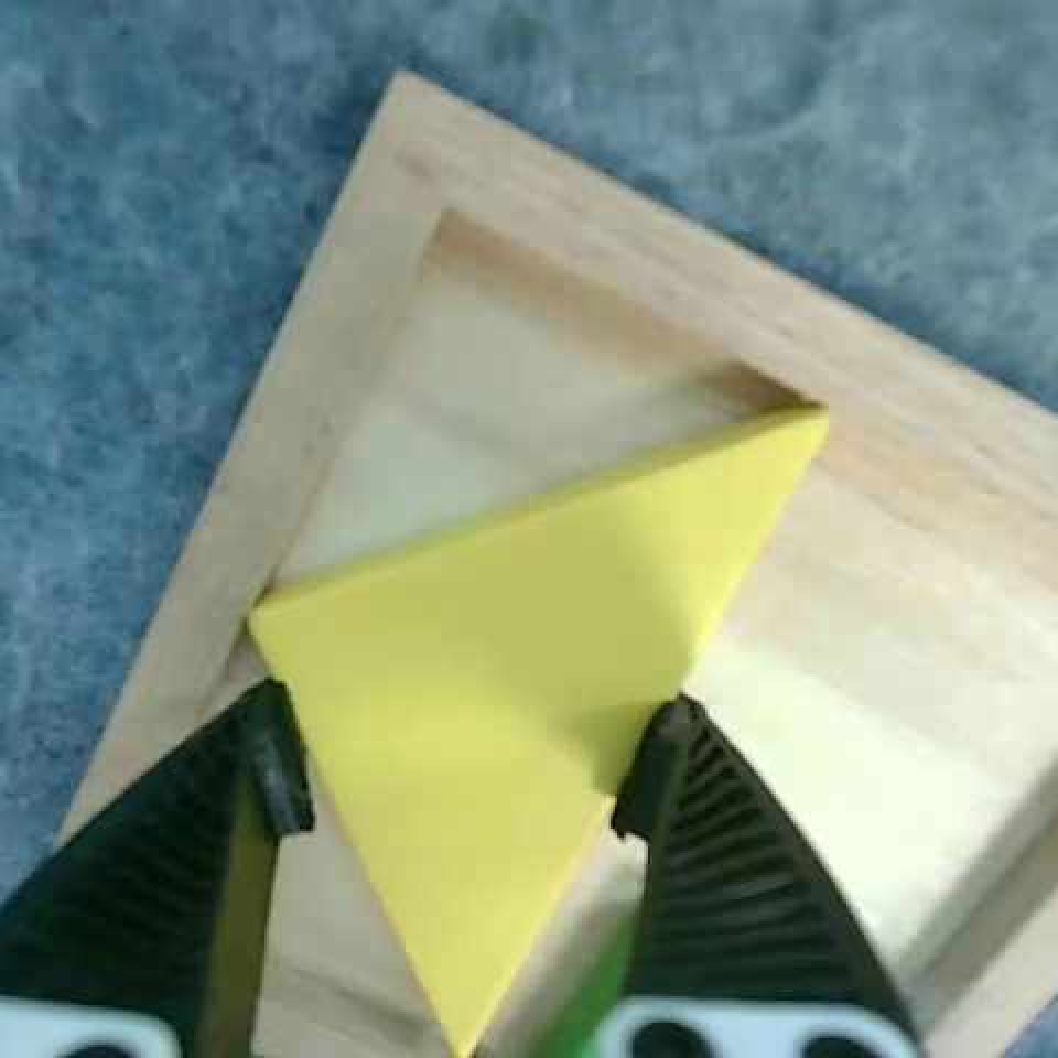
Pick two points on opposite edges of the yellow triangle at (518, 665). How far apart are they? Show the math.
True size ≈ 3.8 cm
Edges: (347, 567), (639, 734)
Apparent size = √((639 - 347)² + (734 - 567)²) = 336 px
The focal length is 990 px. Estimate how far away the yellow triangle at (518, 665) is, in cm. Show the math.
Distance = focal length × true size / apparent size = 990 × 3.8 / 336 = 11.2 cm
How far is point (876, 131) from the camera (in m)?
0.100
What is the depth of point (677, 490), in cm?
10.8
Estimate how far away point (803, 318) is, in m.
0.101
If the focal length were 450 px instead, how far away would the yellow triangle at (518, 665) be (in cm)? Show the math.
Distance = focal length × true size / apparent size = 450 × 3.8 / 336 = 5.1 cm
